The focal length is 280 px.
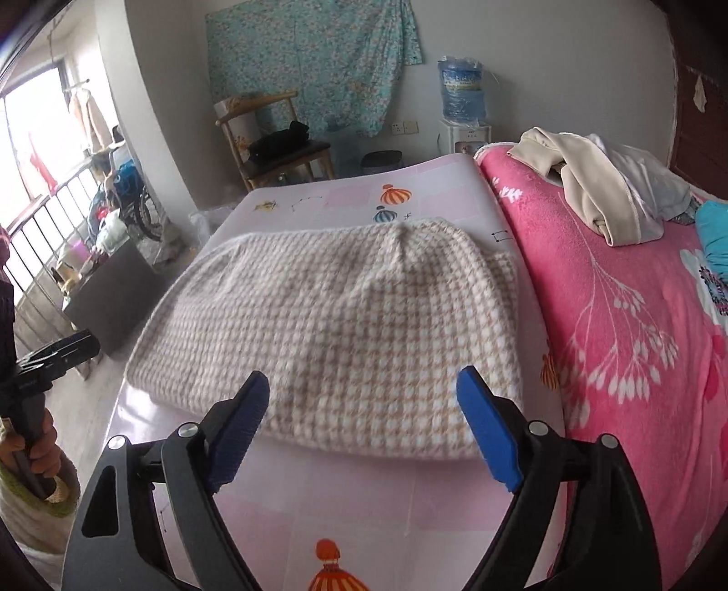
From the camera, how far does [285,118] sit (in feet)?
4.801

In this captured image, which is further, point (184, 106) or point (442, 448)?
point (184, 106)

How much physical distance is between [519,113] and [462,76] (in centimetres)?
53.1

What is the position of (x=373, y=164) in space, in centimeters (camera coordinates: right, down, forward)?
(6.7, -75.1, 140.8)

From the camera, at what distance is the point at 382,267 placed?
11.82 inches

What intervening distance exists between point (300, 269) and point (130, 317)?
4.622 feet

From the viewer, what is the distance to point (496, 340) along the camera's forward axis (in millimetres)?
204

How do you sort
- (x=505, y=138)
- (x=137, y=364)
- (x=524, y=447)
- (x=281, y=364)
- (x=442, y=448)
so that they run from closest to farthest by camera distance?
(x=524, y=447), (x=442, y=448), (x=281, y=364), (x=137, y=364), (x=505, y=138)

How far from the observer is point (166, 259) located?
153.2 centimetres

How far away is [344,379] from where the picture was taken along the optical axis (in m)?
0.223

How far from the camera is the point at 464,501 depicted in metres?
0.178

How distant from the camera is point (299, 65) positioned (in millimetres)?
1206

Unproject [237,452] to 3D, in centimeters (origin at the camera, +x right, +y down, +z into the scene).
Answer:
(-4.0, 4.9, 7.6)

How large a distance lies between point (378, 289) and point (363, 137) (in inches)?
64.60

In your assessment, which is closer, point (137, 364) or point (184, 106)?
point (137, 364)

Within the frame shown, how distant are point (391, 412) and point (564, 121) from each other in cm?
211.6

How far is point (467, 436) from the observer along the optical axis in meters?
0.166

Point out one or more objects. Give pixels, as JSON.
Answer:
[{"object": "pink flowered cover", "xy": [637, 327]}]
